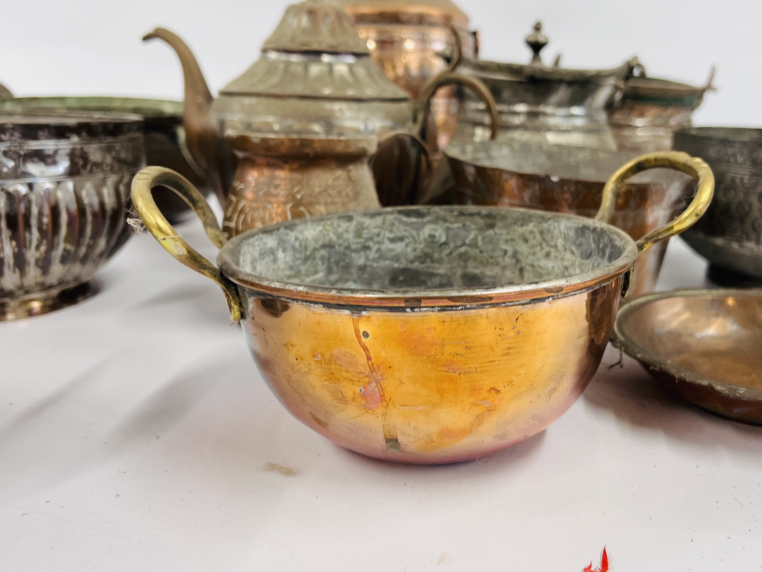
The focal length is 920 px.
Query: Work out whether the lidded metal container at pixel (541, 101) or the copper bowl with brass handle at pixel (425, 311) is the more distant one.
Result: The lidded metal container
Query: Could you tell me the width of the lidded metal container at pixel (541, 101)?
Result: 11.8 cm
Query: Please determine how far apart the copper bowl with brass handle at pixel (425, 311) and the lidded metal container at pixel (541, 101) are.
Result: 42.5 cm
